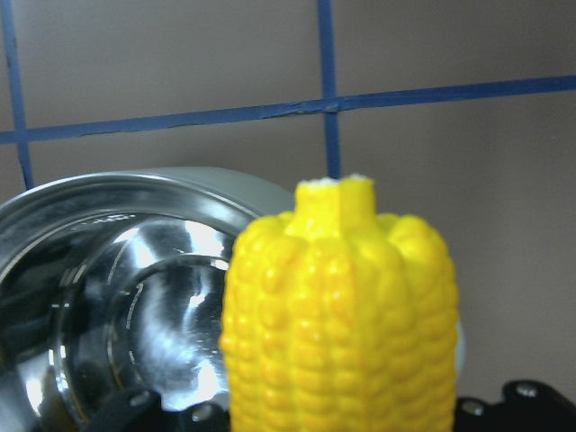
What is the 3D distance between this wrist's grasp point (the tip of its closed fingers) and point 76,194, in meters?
0.13

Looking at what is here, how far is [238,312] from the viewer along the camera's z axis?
98 mm

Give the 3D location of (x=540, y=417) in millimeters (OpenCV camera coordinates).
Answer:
(62, 49, 102)

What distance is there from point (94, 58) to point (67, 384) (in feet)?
0.77

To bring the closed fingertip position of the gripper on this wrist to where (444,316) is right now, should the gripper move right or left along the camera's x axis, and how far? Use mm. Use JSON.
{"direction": "right", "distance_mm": 25}

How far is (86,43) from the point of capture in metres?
0.32

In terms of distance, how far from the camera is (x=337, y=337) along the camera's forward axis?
3.54 inches

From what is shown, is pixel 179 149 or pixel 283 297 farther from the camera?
pixel 179 149

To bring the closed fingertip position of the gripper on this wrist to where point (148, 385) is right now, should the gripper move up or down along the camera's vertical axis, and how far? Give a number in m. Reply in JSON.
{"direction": "down", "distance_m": 0.059}

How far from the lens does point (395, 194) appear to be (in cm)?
29.9

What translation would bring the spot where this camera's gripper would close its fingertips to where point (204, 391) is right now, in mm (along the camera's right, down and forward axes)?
(-70, 61, 123)

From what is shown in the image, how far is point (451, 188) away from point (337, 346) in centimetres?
23.5

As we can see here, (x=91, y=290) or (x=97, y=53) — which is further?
(x=97, y=53)

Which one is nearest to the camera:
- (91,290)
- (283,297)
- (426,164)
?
(283,297)

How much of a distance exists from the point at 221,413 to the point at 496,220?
0.25m

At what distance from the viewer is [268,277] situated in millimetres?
95

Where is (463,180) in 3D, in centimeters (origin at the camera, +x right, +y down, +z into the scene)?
(12.3, -2.6, 29.3)

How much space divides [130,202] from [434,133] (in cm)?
20.8

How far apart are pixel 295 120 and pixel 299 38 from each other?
0.189 ft

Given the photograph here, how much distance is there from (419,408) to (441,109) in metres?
0.24

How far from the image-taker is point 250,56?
302 millimetres

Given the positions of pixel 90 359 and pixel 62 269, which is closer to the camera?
pixel 62 269

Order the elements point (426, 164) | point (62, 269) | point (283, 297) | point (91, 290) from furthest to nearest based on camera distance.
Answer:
point (426, 164) > point (91, 290) > point (62, 269) > point (283, 297)

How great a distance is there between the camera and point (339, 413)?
93mm

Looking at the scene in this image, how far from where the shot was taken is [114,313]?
0.937 ft

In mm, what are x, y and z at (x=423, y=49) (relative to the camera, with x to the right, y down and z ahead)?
(93, -116, 289)

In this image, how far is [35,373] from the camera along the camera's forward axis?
0.26 m
